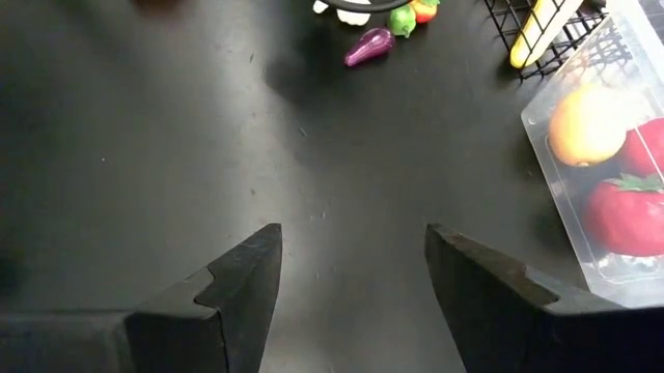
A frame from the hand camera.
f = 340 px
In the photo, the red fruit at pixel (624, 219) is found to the right of the gripper.
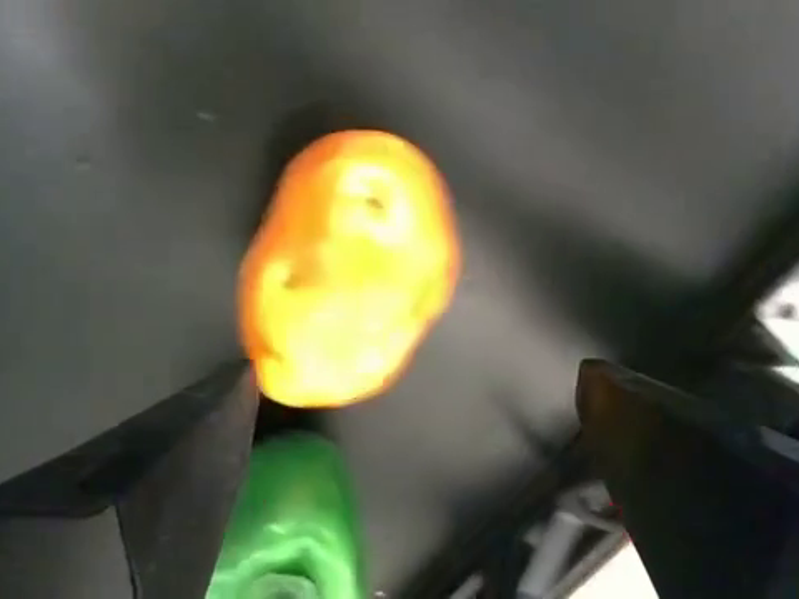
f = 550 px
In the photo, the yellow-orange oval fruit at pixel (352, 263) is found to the left of the gripper.
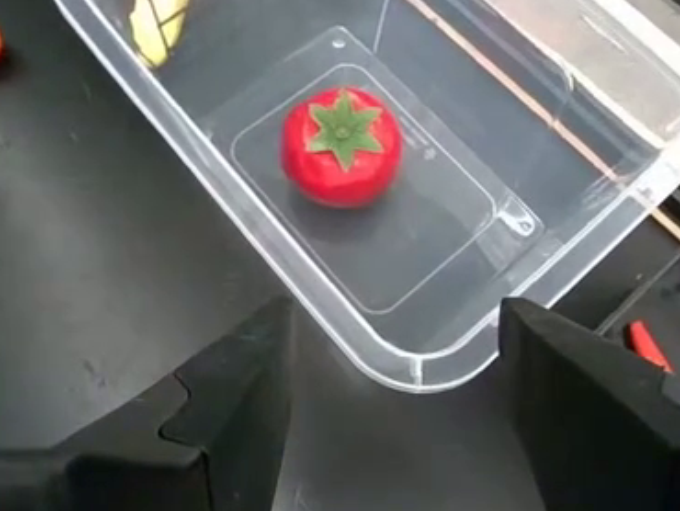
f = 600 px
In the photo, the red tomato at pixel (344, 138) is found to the left of the gripper.
